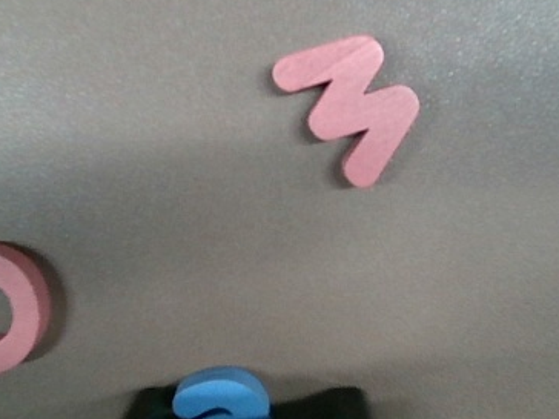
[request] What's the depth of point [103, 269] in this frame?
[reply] Around 5.9 in
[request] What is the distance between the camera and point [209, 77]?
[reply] Around 5.5 in
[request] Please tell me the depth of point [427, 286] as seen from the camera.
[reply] Around 5.8 in
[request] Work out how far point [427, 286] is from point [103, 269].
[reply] Around 3.2 in
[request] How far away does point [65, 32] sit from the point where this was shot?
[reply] Around 5.5 in
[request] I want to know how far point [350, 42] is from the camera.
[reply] Around 5.2 in
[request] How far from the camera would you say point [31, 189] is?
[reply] Around 5.7 in
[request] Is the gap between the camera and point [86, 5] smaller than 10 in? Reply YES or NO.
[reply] YES
